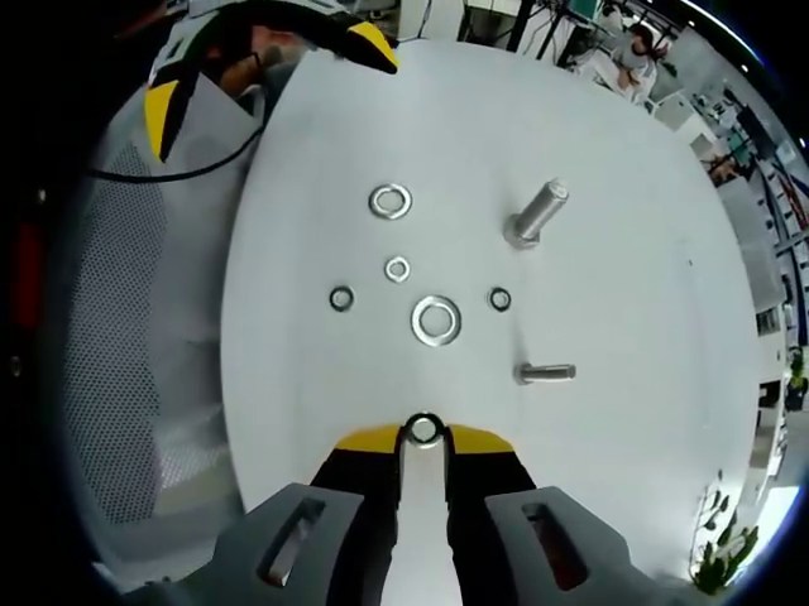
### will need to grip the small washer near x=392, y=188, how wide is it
3.4 centimeters

